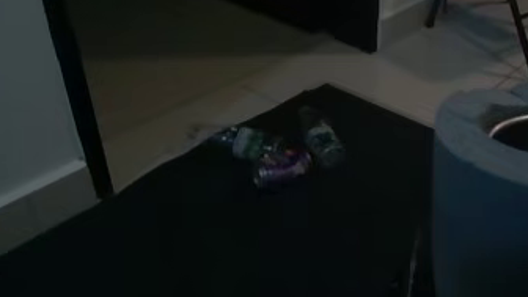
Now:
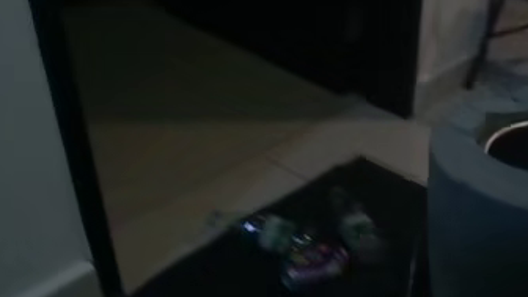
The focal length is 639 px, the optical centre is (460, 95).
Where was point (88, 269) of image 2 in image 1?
[82, 166]
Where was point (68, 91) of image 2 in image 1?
[59, 3]
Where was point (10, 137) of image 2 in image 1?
[11, 40]
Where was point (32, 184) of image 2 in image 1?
[31, 84]
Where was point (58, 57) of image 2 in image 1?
out of view
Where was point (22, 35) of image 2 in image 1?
out of view
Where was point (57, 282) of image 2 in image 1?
[56, 174]
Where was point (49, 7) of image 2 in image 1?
out of view
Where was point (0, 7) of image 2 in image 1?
out of view
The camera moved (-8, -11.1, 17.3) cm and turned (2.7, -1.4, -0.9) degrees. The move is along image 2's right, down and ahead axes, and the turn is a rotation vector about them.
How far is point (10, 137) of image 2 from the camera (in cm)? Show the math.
Match in image 1: (11, 40)
Lens distortion: small
Corrected for the turn = (11, 40) rotated by (-2.7, 1.4, 0.9) degrees = (36, 64)
Disparity in y = 64 - 137 = -73 px
Pixels from centre = 64 - 95 = -31 px
Depth = (focal length * move down - pixels from centre * move ahead) / disparity = (639 * (-11.1) - (-31) * 17.3) / (-73) = (-7092.9 - (-536.3)) / (-73) = -6556.6 / (-73) = 89.8 cm
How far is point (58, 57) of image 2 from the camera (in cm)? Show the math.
Match in image 1: out of view, so can't triangulate
Depth: about 90.6 cm
